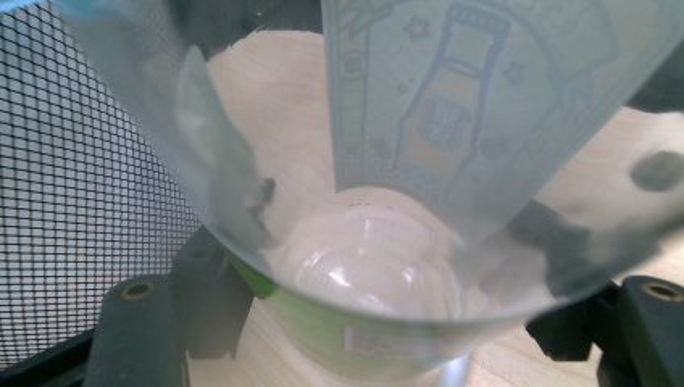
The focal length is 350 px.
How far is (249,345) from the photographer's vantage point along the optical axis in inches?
8.10

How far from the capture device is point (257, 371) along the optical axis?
0.639ft

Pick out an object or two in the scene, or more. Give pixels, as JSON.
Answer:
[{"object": "bottle", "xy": [418, 162]}]

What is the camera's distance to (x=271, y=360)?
7.79 inches

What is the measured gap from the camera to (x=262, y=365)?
19.7 cm

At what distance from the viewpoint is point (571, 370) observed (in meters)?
0.171
